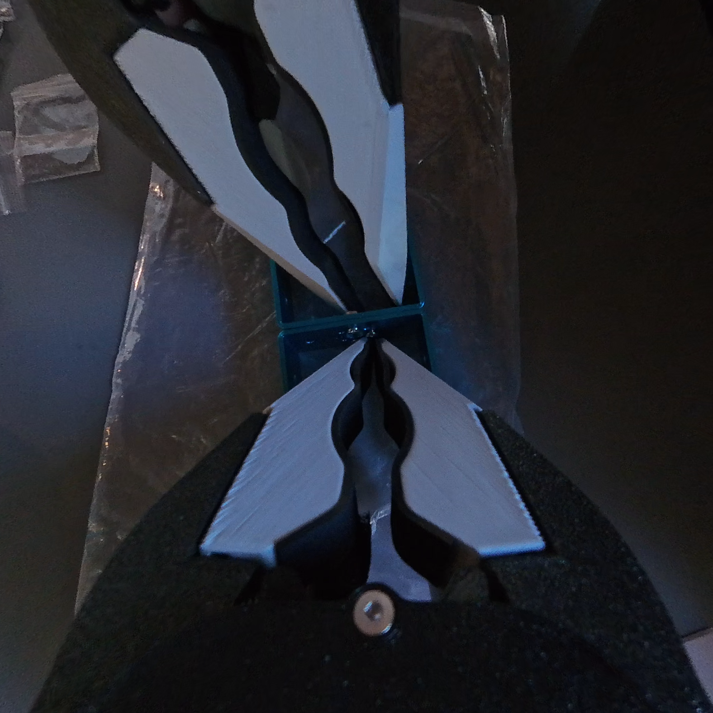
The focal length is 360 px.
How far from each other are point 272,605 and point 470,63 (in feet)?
0.804

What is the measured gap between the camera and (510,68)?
19.2 cm

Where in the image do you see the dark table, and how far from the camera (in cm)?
(15, 318), 17.6 cm

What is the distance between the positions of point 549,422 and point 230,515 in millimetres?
131

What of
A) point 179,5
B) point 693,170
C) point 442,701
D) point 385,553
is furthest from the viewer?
point 693,170

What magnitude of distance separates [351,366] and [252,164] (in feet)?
0.223

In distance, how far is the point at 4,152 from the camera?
0.196 metres

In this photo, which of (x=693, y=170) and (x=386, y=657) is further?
(x=693, y=170)

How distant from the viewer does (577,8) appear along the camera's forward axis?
19.8 centimetres

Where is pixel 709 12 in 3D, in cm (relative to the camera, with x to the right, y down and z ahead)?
(18.5, -17.8, 18.9)

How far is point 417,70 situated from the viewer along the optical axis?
0.641 ft

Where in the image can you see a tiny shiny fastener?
(361, 330)

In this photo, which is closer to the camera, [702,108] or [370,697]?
[370,697]

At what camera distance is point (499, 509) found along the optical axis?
6.7cm

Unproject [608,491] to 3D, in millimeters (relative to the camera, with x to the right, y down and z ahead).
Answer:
(103, 55, 138)

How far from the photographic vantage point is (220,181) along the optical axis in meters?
0.120

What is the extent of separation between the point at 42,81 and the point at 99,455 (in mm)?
197

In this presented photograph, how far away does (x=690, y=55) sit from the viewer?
186 millimetres

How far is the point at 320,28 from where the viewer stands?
9.5 cm

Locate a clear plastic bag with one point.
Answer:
[189, 318]
